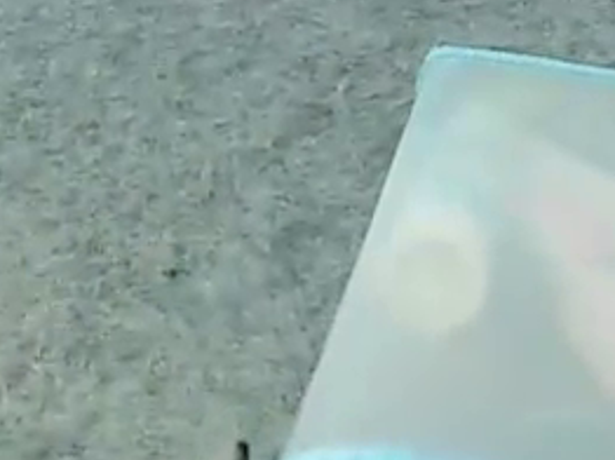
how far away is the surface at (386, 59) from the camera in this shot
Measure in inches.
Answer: Depth: 12.4 inches.
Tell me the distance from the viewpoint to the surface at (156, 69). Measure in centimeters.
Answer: Maybe 32.5 centimeters.
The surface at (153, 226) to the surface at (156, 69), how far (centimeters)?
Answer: Around 6.5 centimeters, point to point.
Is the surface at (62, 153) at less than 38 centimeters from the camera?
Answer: Yes.
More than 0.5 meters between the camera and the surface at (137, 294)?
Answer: No.
